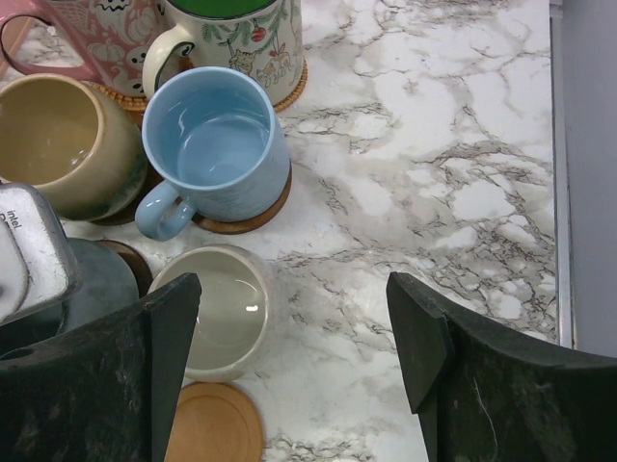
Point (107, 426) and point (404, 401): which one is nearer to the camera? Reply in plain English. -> Going with point (107, 426).
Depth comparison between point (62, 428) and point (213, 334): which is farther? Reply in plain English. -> Farther: point (213, 334)
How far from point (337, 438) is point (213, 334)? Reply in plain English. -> The distance is about 13.1 cm.
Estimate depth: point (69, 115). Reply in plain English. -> It's 29.7 cm away.
